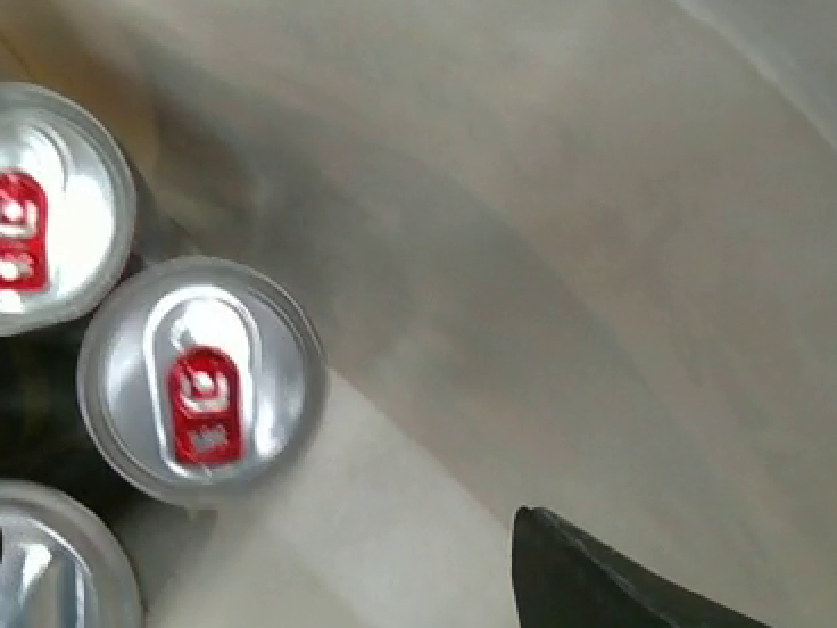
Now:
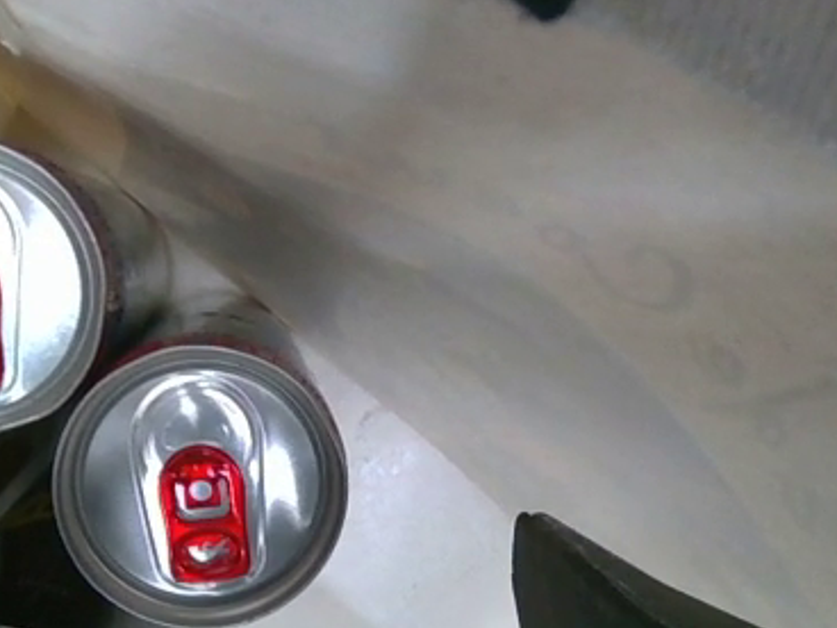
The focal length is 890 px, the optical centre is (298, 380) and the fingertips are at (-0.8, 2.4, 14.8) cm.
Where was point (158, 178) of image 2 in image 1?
[185, 185]
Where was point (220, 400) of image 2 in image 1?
[226, 311]
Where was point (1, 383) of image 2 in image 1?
[43, 289]
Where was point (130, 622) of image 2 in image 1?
[136, 508]
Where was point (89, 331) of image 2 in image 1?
[120, 250]
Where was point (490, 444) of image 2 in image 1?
[466, 429]
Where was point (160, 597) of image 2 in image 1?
[163, 475]
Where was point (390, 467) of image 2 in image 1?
[379, 467]
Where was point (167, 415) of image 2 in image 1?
[180, 319]
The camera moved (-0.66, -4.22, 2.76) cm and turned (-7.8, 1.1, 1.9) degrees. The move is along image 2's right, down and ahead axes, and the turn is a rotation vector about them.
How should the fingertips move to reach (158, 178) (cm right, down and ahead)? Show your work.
Match in image 1: (185, 185)
Lens distortion: small
With the camera's turn undone = (185, 185) rotated by (7.8, -1.1, -1.9) degrees = (154, 57)
Shift in y = 57 - 178 = -121 px
Pixels from centre = 57 - 380 = -323 px
Depth = (focal length × move down - pixels from centre × move ahead) / shift = (890 × (-4.22) - (-323) × 2.76) / (-121) = (-3755.8 - (-891.48)) / (-121) = -2864.32 / (-121) = 23.7 cm
Right of the camera = (x - centre x) × depth / focal length = (158 - 298) × 23.7 / 890 = -3.7 cm
Down from the camera = (y - centre y) × depth / focal length = (178 - 380) × 23.7 / 890 = -5.4 cm
Offset = (right, down, depth) - fingertips = (-3.7, -5.4, 23.7) - (-0.8, 2.4, 14.8) = (-2.9, -7.8, 8.9) cm
Is that point where the fingertips would close? no
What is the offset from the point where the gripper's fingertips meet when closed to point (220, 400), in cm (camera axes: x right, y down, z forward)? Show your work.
Match in image 1: (226, 311)
Lens distortion: small
With the camera's turn undone = (226, 311) rotated by (7.8, -1.1, -1.9) degrees = (203, 190)
Shift in y = 190 - 400 = -210 px
Pixels from centre = 190 - 380 = -190 px
Depth = (focal length × move down - pixels from centre × move ahead) / shift = (890 × (-4.22) - (-190) × 2.76) / (-210) = (-3755.8 - (-524.4)) / (-210) = -3231.4 / (-210) = 15.4 cm
Right of the camera = (x - centre x) × depth / focal length = (220 - 298) × 15.4 / 890 = -1.3 cm
Down from the camera = (y - centre y) × depth / focal length = (400 - 380) × 15.4 / 890 = 0.3 cm
Offset = (right, down, depth) - fingertips = (-1.3, 0.3, 15.4) - (-0.8, 2.4, 14.8) = (-0.5, -2.1, 0.6) cm
Is that point where the fingertips would close? no
